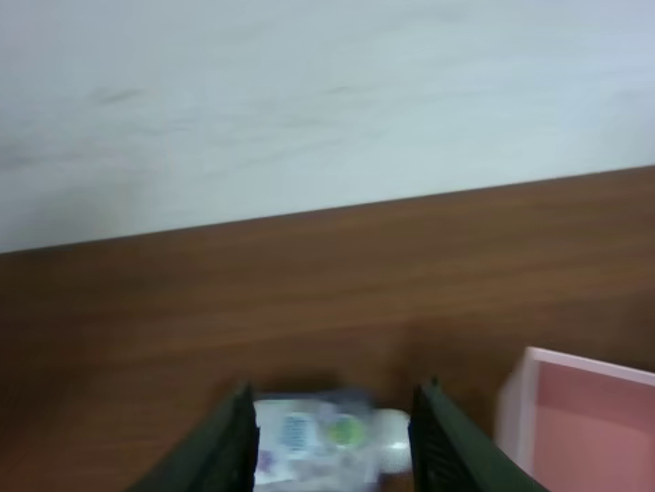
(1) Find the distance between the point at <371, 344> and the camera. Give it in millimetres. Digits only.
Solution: 397
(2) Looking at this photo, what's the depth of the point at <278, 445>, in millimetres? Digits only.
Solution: 283
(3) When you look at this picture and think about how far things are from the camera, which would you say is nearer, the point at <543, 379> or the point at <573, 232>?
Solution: point at <543, 379>
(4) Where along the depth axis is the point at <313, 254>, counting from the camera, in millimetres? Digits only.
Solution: 467
